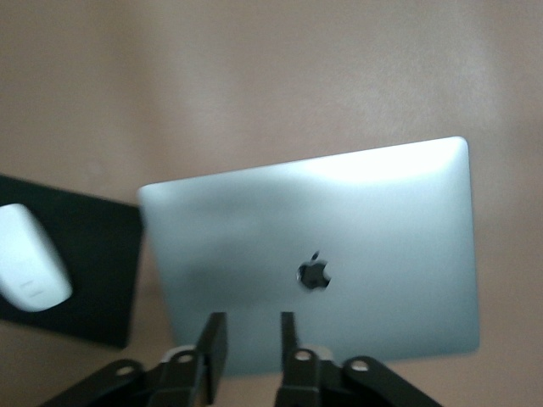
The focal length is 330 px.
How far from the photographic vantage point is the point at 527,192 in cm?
29.5

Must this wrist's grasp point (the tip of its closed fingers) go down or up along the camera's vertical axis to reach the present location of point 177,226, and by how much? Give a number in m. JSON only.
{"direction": "up", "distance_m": 0.043}

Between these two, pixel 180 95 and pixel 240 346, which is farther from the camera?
pixel 240 346

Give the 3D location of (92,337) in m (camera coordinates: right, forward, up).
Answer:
(-0.195, 0.351, -0.140)

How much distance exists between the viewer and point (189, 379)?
102 mm

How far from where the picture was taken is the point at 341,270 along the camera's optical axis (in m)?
0.312

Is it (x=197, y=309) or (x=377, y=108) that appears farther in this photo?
(x=197, y=309)

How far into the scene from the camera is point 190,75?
0.978ft

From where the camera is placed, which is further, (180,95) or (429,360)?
(429,360)

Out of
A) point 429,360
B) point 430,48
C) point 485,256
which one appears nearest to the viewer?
point 430,48

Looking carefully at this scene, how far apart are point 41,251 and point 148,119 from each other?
0.167 metres

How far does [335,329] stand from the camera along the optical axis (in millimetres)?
323

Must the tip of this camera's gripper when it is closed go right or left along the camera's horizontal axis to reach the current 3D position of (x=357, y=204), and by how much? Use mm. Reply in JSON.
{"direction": "right", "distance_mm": 87}

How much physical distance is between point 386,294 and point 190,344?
0.668 ft

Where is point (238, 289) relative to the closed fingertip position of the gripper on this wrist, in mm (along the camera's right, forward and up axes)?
(-24, 158, -19)

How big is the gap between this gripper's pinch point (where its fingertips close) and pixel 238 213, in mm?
157

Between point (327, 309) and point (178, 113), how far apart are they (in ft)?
0.770

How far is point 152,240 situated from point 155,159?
78mm

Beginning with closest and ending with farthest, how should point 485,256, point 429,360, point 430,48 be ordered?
1. point 430,48
2. point 485,256
3. point 429,360

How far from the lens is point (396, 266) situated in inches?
12.14

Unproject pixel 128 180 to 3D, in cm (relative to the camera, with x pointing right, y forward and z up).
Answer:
(-14.2, 31.9, 2.6)

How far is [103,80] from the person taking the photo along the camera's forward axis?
304 millimetres

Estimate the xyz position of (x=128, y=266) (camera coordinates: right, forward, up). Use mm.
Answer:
(-149, 334, -61)

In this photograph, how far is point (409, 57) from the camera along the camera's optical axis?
0.283 metres

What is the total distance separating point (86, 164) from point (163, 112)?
0.094 metres

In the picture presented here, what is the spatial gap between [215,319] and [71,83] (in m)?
0.280

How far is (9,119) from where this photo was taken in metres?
0.316
